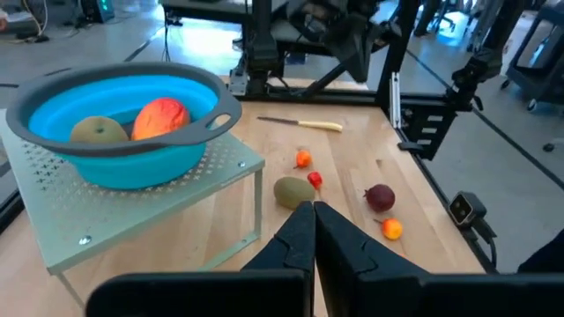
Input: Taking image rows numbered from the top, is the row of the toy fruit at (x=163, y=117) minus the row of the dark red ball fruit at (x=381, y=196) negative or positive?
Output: negative
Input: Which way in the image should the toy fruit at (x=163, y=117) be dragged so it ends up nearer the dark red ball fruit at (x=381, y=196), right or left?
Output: right
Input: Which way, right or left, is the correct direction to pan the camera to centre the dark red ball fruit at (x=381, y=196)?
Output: right
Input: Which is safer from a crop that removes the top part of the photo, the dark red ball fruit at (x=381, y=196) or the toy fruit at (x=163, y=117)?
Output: the dark red ball fruit
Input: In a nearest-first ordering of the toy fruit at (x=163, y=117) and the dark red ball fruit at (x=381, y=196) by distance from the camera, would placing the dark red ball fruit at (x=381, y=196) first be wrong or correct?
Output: wrong
